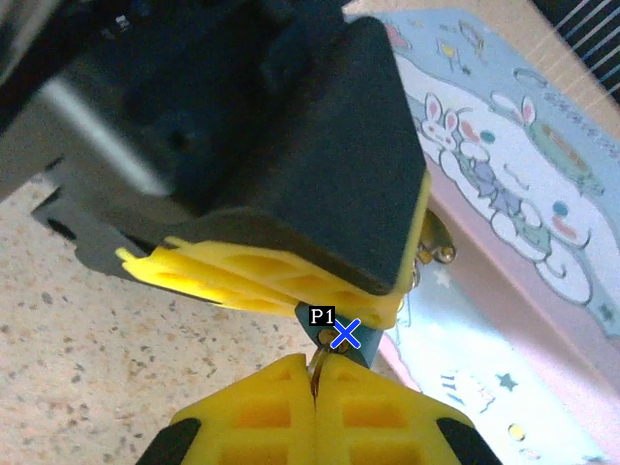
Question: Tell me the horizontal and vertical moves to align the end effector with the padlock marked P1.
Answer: right by 0.7 centimetres, then up by 1.2 centimetres

